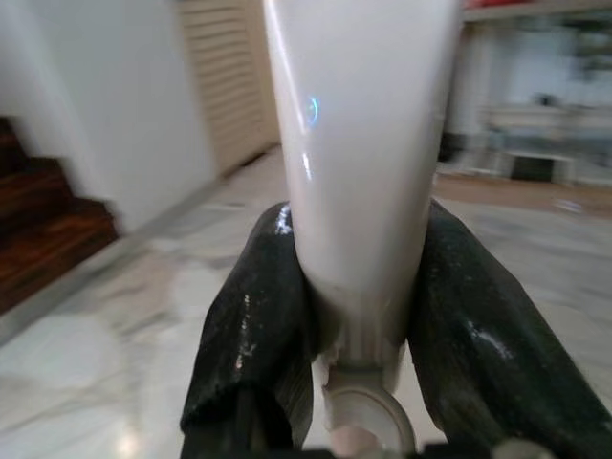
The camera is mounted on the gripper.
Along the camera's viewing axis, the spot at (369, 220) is 6 cm out.
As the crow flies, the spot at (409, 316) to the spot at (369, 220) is 2 cm.
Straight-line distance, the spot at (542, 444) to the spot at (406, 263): 5 cm.
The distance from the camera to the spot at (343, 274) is 6 cm.
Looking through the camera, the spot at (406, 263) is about 6 cm away.
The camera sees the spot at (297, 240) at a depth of 6 cm.
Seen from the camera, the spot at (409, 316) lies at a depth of 7 cm.
